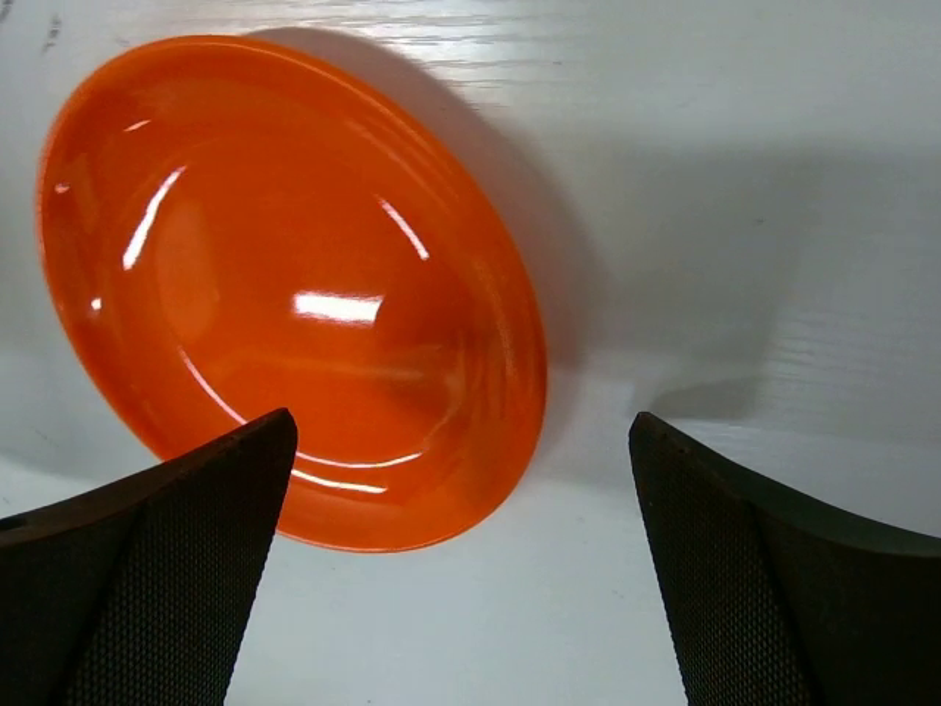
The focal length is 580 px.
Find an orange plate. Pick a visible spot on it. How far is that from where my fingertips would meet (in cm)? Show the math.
Where the fingertips would meet: at (460, 423), depth ≈ 14.9 cm
Orange plate: at (262, 241), depth ≈ 15.8 cm
Forward = object depth - fingertip depth = 15.8 - 14.9 = 0.9 cm
Right of the fingertips ≈ -5.5 cm
Down from the fingertips ≈ -4.9 cm
Distance = sqrt(forward^2 + right^2 + down^2) = sqrt(0.9^2 + (-5.5)^2 + (-4.9)^2) = 7.4 cm
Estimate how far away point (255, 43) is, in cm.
12.3
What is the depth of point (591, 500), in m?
0.173
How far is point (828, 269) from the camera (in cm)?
12.3
